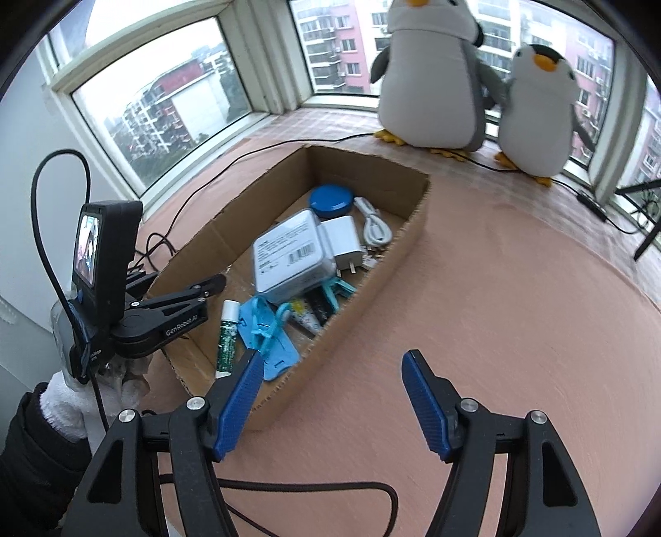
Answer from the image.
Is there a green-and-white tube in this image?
Yep.
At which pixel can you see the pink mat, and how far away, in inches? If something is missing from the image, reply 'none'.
x=516, y=298, 7.8 inches
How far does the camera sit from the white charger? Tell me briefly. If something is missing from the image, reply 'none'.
Along the camera's viewing axis, the white charger is 8.9 inches out.
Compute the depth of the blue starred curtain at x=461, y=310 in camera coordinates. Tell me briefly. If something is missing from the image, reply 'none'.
none
